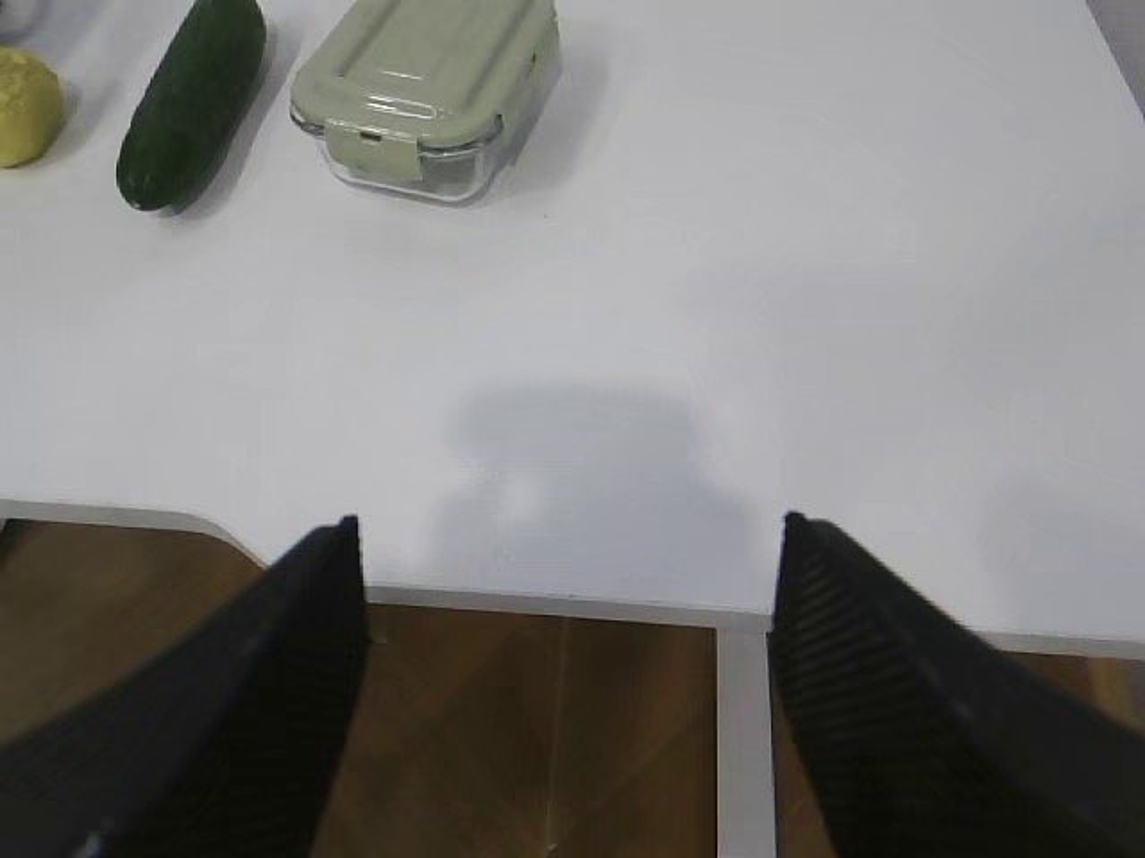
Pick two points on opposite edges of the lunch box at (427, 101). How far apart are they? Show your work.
Actual size ≈ 13.6 cm
Edge pixels: (290, 101), (546, 101)
Size in the image = 546 - 290 = 256 px
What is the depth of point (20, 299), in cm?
40.7
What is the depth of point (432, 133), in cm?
39.5
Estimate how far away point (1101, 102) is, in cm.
48.4
